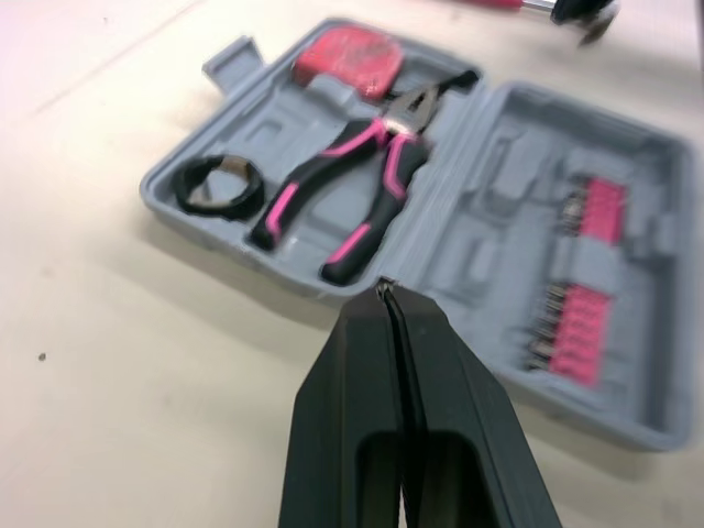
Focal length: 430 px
Q: Which is the far one, point 413,242 or point 575,53?
A: point 575,53
Q: How long would a straight line from point 591,273 to point 557,387 be in centimetres? Leave out the unit.
A: 6.1
Q: Is point 557,387 more in the foreground than point 591,273? Write 1 for yes and 0 for no.
A: 1
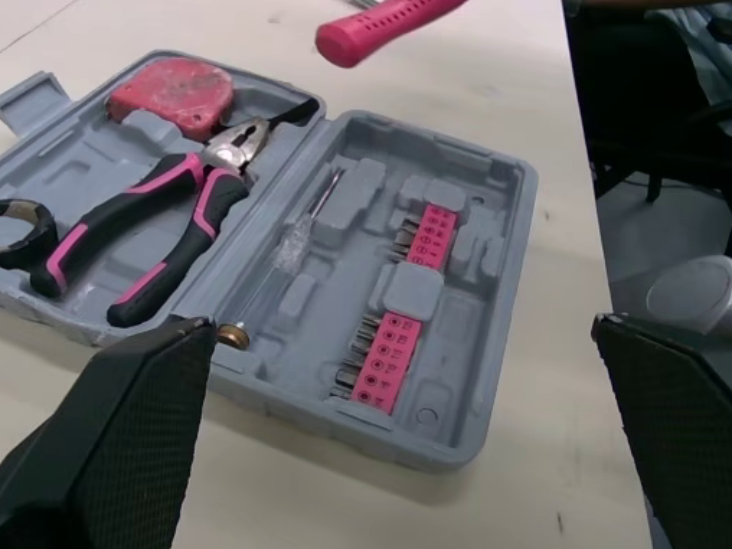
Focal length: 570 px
Q: Which is the far one, point 84,118 or point 417,484?
A: point 84,118
Q: How long would a straight line from point 705,41 to point 378,219 be in centimetres? Leave out the unit.
A: 90.4
Q: Is point 378,219 more in the foreground than point 252,255? Write 1 for yes and 0 for no.
A: 0
